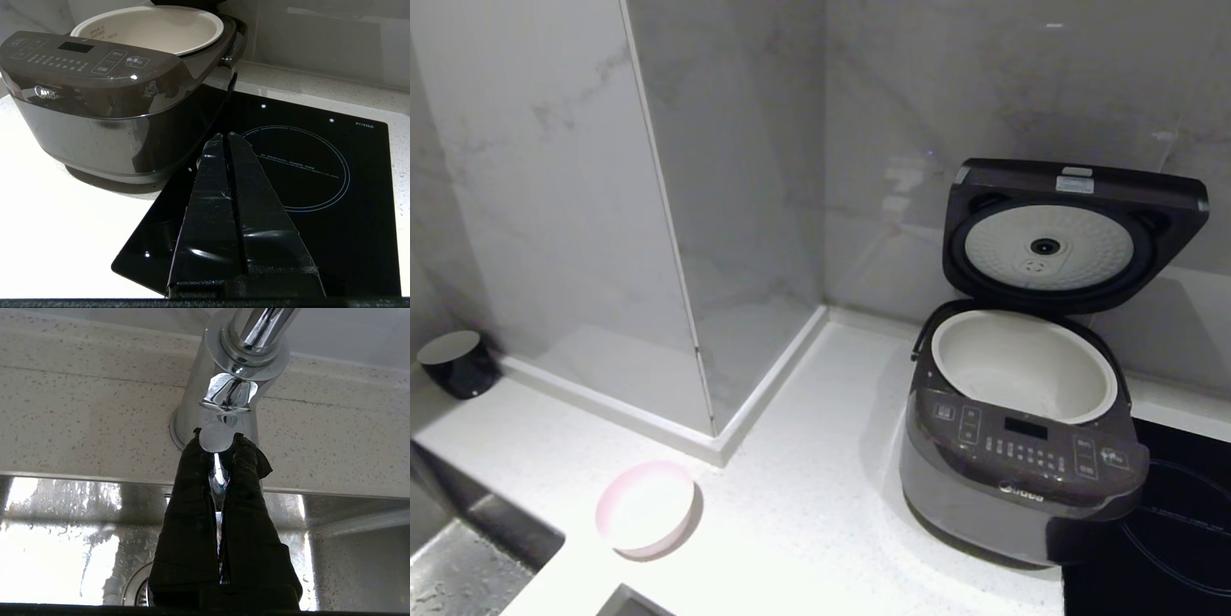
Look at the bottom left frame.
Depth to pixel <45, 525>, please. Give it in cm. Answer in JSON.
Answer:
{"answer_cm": 35.6}
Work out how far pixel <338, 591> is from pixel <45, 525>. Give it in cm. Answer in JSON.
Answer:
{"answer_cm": 40.0}
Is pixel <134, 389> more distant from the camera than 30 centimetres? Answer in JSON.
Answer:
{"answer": false}
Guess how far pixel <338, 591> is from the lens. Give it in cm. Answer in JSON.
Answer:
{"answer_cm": 38.2}
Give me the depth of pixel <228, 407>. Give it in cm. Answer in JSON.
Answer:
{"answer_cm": 17.2}
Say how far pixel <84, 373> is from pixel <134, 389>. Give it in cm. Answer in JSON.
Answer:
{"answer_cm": 4.4}
